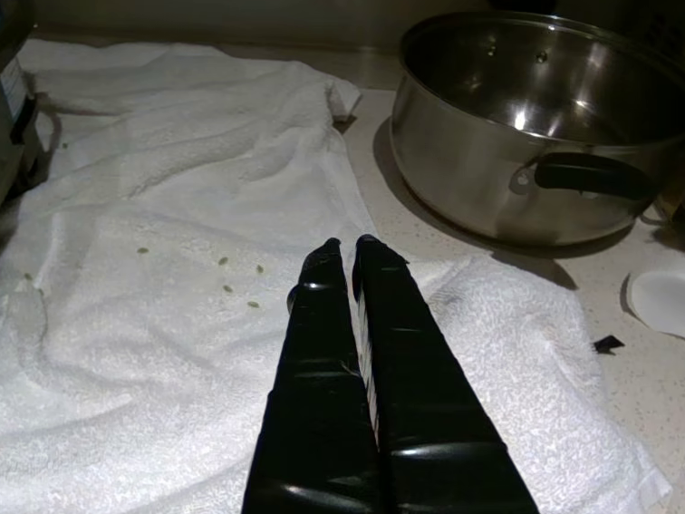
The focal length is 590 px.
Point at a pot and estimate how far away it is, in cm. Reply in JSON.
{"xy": [508, 142], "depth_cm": 41.0}
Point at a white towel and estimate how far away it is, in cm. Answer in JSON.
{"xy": [44, 467], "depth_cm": 31.4}
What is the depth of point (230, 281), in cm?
42.3
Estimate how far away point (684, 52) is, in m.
0.515
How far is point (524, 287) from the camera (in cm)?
32.9
